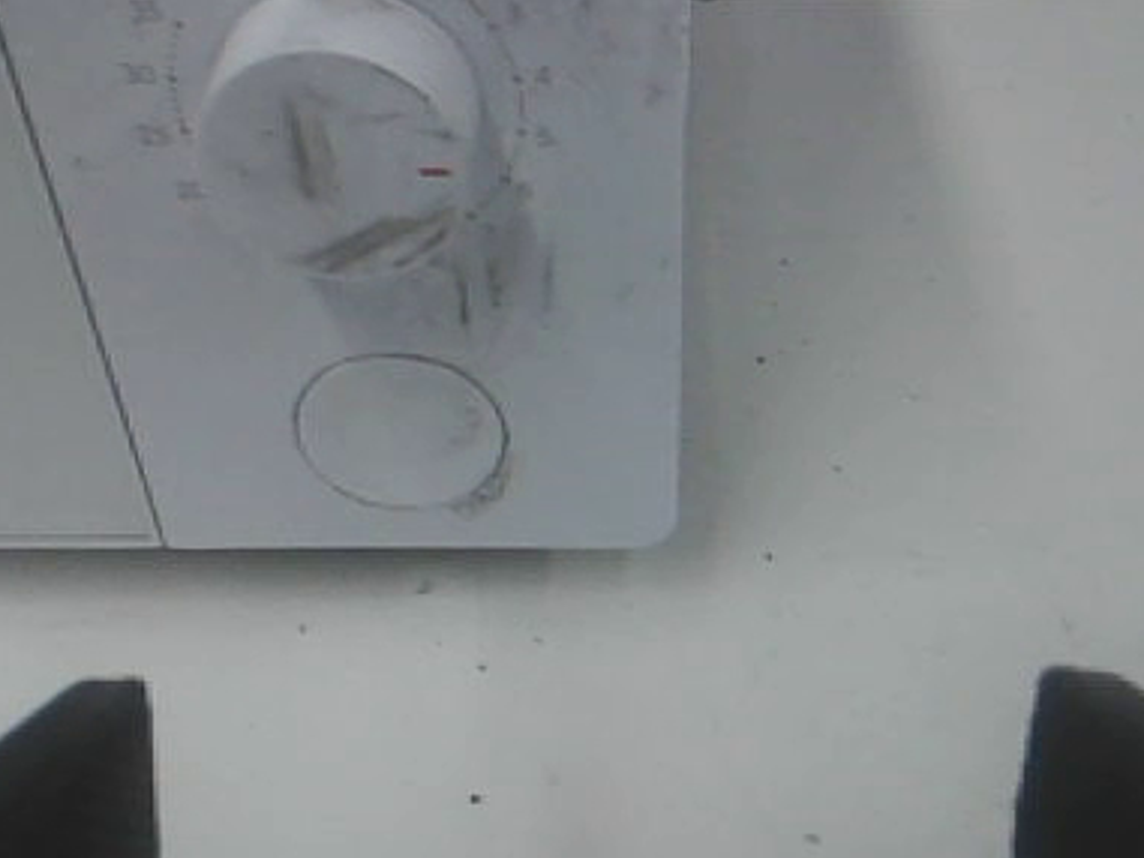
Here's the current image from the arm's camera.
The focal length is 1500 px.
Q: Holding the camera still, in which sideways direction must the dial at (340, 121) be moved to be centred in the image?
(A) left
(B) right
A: B
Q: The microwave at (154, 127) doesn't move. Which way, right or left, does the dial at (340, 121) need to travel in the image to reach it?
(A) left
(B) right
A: A
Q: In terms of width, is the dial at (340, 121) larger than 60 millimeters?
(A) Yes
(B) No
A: B
